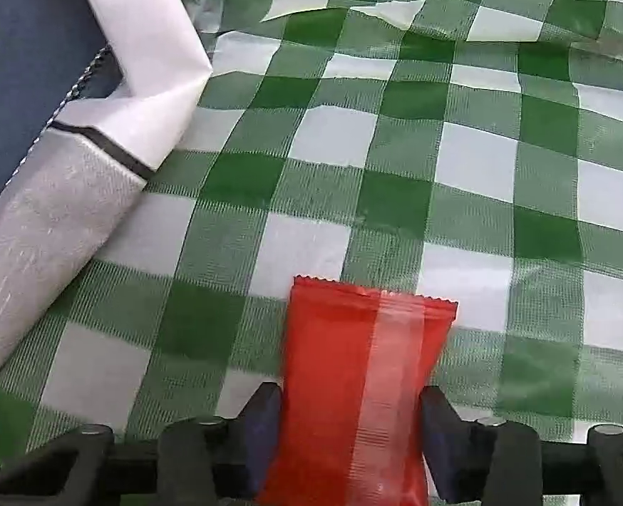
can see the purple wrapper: No
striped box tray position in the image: No striped box tray in this image
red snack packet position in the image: (356, 365)
